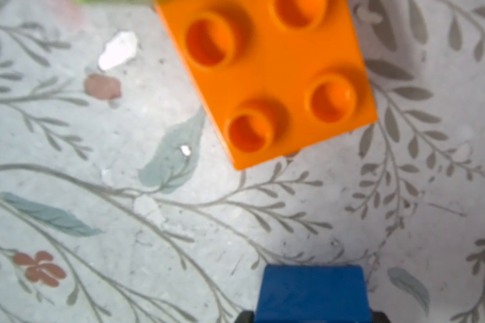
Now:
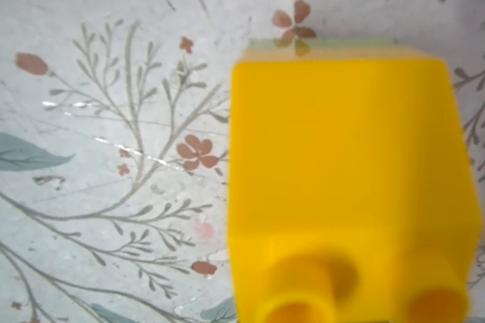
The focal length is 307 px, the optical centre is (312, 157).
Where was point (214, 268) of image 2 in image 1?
[116, 84]
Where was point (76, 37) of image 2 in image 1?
out of view
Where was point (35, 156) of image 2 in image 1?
out of view
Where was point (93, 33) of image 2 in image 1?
out of view
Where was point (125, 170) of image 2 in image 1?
out of view
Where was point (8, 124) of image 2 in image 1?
out of view
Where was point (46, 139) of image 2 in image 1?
out of view
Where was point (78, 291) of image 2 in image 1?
out of view
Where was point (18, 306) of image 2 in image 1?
out of view
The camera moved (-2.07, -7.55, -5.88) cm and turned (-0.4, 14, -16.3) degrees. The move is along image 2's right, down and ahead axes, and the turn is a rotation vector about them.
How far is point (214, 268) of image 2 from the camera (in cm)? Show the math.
In image 1: (116, 84)
Lens distortion: small, but non-square pixels can throw off triangulation
Estimated depth ≈ 12.3 cm
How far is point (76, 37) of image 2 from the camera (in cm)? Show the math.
In image 1: out of view, so can't triangulate
Estimated depth ≈ 8.6 cm
